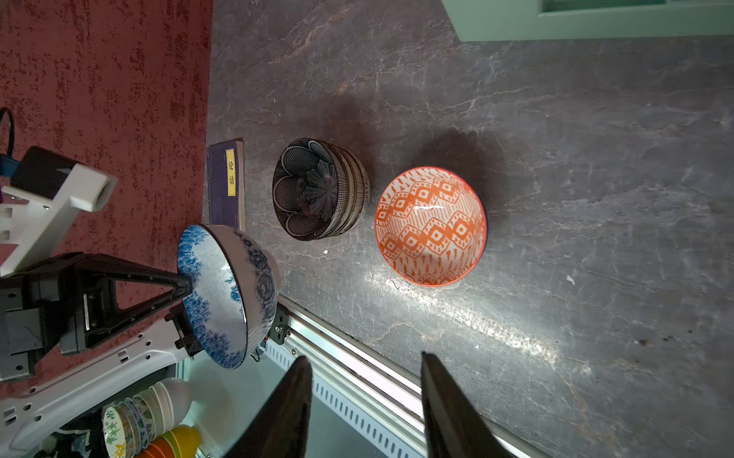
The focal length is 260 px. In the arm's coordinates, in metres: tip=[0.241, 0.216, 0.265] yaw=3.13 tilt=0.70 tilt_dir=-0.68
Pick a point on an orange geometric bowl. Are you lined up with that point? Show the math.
Orange geometric bowl: at (431, 226)
Spot straight below the gripper: (468, 273)
Offset right in the picture ≈ -0.053 m
Offset up in the picture ≈ 0.038 m
Picture right, in the arm's axes = (cos(yaw), sin(yaw)) = (cos(3.13), sin(3.13)) = (-1.000, 0.012)
Picture up, in the arm's axes = (-sin(yaw), cos(yaw)) = (-0.012, -1.000)
Move = offset right × picture right + offset up × picture up = -0.053 × (-1.000, 0.012) + 0.038 × (-0.012, -1.000) = (0.053, -0.039) m
Goal = tip + move = (0.241, 0.216) + (0.053, -0.039) = (0.294, 0.177) m
Distance to move = √(0.053² + (-0.039)²) = 0.066 m
Lined up (within 0.02 m)? 0.066 ≥ 0.02, so no
